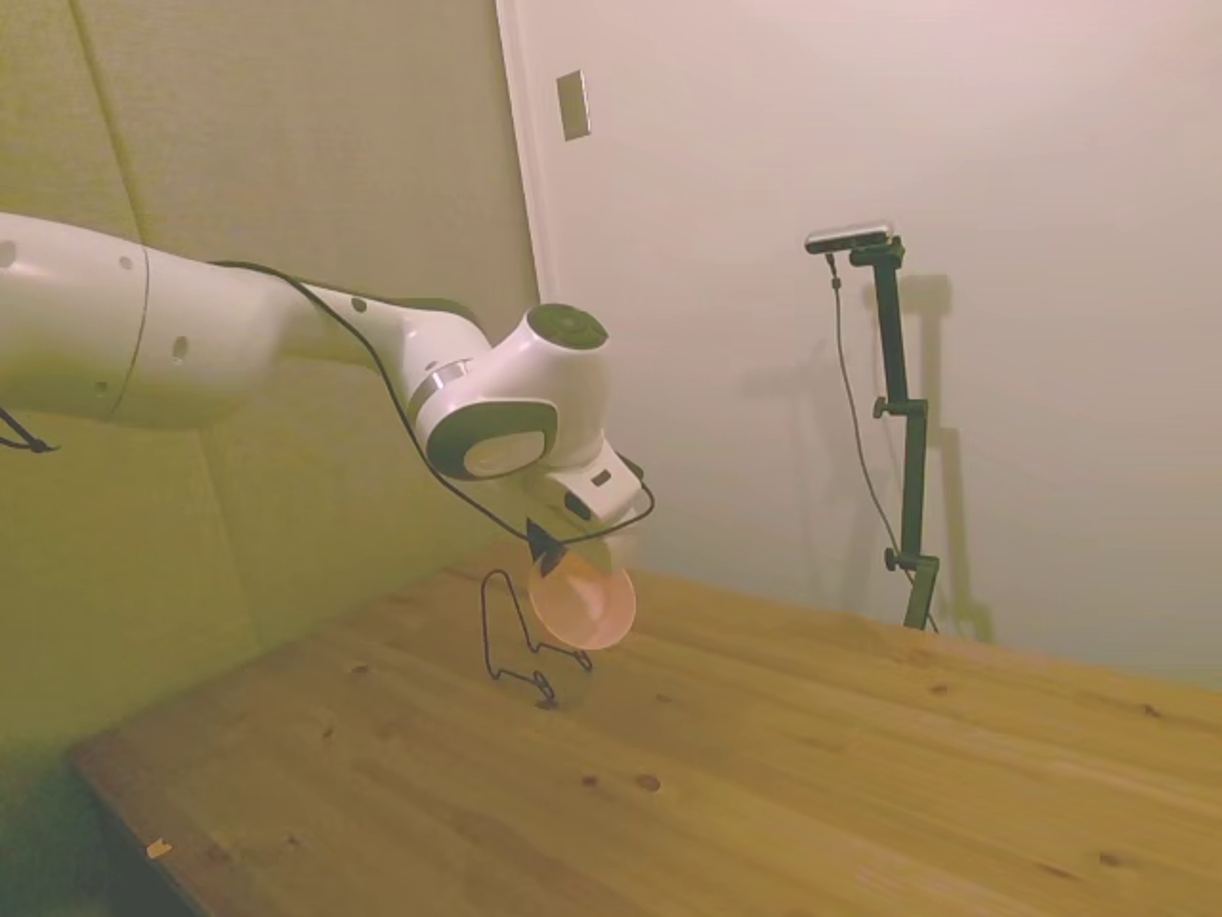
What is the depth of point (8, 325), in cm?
37.8
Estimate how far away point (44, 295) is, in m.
0.385
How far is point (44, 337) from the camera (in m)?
0.388
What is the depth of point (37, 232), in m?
0.395
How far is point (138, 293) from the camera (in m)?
0.415
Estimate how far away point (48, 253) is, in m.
0.391
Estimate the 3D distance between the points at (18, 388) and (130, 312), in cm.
6.8
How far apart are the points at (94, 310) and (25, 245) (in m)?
0.043
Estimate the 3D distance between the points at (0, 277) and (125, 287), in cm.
5.3
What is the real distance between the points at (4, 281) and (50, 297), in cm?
1.9
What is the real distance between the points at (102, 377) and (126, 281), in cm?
5.4
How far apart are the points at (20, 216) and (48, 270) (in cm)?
4.2
